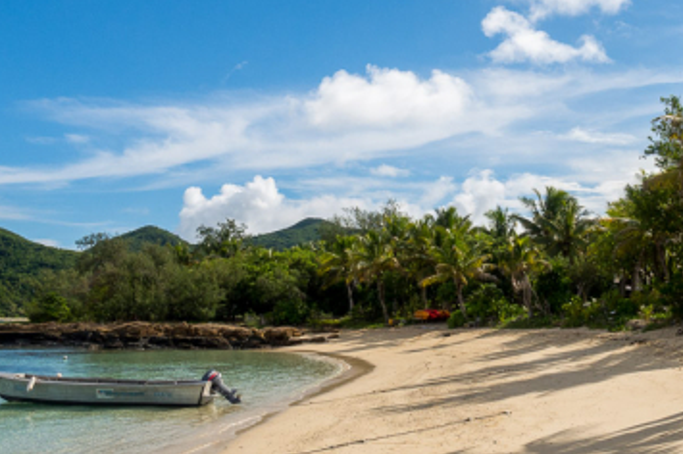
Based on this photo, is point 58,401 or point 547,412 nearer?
point 547,412

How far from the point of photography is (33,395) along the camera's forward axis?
19.9 metres

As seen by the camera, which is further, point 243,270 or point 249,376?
point 243,270

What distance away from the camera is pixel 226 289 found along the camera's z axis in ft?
184

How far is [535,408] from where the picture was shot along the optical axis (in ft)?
35.3

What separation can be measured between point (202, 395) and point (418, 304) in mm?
30990

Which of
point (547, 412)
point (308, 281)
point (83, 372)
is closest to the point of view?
point (547, 412)

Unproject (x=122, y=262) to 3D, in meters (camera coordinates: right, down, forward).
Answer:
(-17.83, 2.91, 59.91)

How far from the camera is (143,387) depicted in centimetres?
1849

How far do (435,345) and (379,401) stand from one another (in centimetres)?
1524

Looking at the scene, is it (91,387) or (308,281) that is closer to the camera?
(91,387)

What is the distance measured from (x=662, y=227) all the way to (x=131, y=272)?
4472 cm

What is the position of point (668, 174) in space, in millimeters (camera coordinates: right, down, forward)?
(10039, -1613, 20222)

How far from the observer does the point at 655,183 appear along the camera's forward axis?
20651mm

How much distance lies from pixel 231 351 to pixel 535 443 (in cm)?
3440

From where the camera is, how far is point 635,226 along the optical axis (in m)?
24.0

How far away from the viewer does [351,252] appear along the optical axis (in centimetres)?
4674

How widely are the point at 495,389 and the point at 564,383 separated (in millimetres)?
1425

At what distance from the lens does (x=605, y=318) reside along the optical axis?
85.8 ft

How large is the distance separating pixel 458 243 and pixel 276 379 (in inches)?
674

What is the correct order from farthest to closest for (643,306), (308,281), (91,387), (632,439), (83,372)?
(308,281) > (83,372) > (643,306) > (91,387) > (632,439)

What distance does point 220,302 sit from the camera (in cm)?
5548

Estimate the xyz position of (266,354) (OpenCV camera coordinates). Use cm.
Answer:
(-375, 661, 3673)
